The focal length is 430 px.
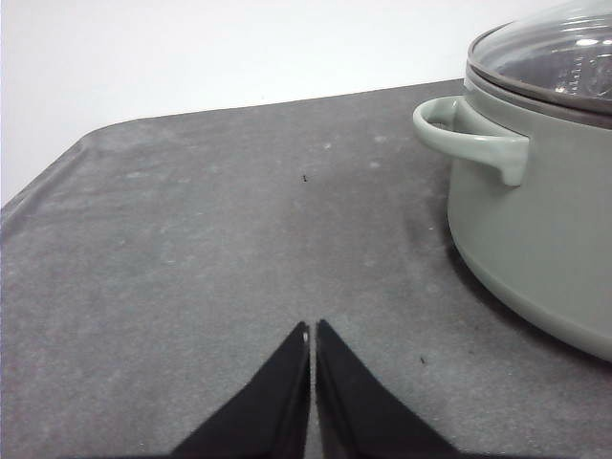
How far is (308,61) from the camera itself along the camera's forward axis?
2.248 ft

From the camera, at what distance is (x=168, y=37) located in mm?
660

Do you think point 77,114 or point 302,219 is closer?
point 302,219

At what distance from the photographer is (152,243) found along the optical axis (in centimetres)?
39.8

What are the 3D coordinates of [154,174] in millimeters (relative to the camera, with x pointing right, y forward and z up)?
(-199, 529, 66)

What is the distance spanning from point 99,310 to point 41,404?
8.0cm

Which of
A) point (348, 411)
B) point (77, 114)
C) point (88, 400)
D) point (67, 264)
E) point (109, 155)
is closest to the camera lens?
point (348, 411)

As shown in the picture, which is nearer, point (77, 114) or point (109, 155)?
point (109, 155)

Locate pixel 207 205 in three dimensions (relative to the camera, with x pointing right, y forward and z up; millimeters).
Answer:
(-114, 447, 24)

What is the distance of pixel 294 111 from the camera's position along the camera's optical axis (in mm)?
681

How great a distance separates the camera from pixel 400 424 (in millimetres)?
77

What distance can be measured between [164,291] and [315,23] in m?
0.496

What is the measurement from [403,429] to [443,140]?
0.542ft

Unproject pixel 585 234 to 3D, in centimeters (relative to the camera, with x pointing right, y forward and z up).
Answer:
(11.9, 19.4, -0.3)

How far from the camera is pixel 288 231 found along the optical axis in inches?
15.30

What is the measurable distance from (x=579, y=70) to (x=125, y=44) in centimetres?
61.3

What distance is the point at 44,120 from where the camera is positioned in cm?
70.8

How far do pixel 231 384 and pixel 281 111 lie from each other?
0.513 metres

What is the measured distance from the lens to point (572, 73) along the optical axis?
1.070ft

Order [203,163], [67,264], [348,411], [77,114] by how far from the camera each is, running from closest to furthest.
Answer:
1. [348,411]
2. [67,264]
3. [203,163]
4. [77,114]

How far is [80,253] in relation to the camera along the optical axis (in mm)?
395

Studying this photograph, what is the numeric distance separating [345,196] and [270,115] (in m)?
0.307
